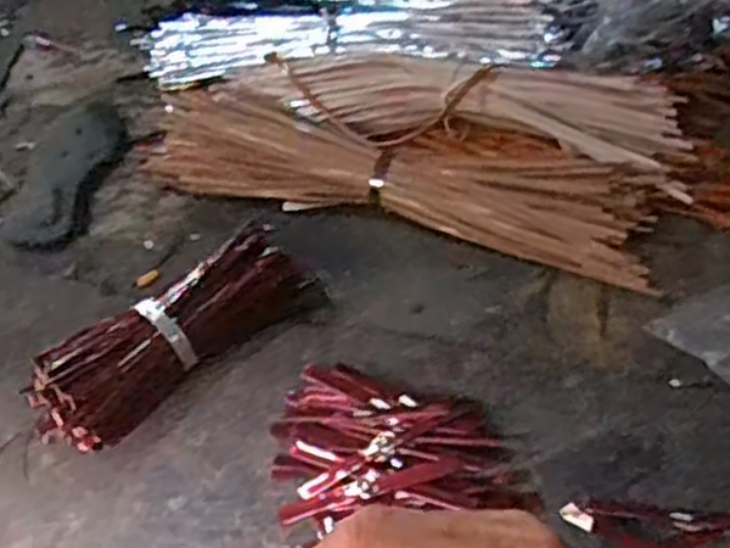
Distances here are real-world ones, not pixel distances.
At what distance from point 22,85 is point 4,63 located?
6.9 cm

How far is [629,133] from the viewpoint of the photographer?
0.97m

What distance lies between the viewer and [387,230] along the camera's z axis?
3.060 feet

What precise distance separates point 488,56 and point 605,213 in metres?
0.21

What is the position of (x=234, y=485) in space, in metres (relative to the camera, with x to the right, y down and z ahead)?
(-0.108, 0.174, 0.735)

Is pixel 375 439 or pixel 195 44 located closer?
pixel 375 439

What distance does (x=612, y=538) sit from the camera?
68.2 centimetres

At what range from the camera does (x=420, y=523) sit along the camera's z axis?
9.57 inches

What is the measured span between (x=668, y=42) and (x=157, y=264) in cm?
62.9

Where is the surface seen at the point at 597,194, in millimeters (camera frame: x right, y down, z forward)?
(237, -81, 929)

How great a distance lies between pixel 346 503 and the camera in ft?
2.25

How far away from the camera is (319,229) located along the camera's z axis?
3.075 ft

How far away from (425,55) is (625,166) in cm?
24.7

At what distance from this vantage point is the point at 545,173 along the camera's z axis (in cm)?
95.2

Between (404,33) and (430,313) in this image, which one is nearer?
(430,313)

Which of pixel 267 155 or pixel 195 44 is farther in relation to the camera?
pixel 195 44

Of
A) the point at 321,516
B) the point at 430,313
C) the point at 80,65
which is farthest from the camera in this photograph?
the point at 80,65

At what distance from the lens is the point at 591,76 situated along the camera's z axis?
0.98 meters

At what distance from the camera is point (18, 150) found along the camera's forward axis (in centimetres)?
104.4

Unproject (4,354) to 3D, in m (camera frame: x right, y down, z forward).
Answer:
(-0.341, 0.077, 0.833)

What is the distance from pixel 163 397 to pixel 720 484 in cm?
45.3

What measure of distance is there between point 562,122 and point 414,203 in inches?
7.25

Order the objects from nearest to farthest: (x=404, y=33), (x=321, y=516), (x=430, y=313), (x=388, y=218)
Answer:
(x=321, y=516)
(x=430, y=313)
(x=388, y=218)
(x=404, y=33)
